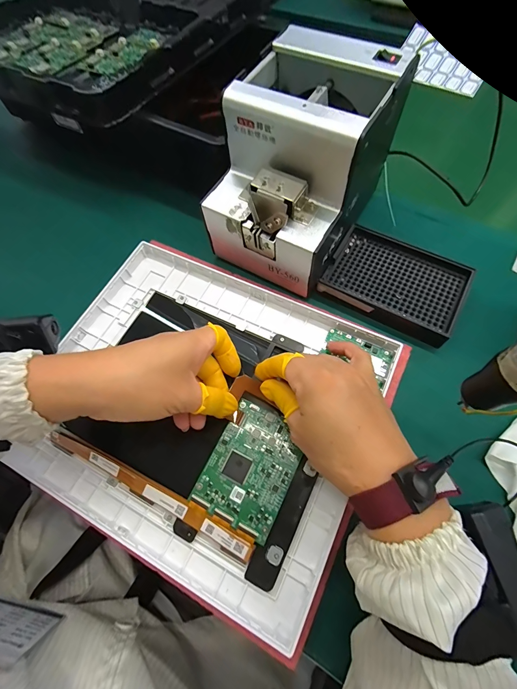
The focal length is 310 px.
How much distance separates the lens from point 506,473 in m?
0.26

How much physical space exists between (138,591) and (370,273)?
45.5 centimetres

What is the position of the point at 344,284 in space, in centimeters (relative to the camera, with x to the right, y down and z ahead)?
(9.3, -6.4, 33.0)

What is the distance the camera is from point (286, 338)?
0.31 m

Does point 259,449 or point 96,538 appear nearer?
point 259,449

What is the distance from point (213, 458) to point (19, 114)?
0.61m

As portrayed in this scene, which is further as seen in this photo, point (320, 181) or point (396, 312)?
point (396, 312)

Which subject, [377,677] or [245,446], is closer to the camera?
[377,677]

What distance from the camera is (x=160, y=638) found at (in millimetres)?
322

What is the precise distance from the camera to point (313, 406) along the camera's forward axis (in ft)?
0.68

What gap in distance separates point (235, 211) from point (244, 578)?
0.31 metres

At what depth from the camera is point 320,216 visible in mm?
281

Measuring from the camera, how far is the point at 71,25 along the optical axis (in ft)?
1.44

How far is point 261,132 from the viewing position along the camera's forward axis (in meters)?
0.26

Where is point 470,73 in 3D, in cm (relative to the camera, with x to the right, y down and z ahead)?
(34.3, -44.0, 49.8)

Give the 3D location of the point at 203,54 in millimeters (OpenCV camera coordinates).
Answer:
(-72, -377, 399)

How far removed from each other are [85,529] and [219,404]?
0.33 m

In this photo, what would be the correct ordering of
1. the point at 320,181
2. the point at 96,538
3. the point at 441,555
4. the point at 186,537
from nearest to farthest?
the point at 441,555, the point at 186,537, the point at 320,181, the point at 96,538

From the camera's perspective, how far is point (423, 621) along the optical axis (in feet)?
0.48

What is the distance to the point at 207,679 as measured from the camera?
343 mm

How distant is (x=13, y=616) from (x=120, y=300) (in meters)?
0.31

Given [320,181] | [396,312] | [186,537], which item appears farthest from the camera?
[396,312]

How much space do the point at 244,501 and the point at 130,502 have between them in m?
0.10
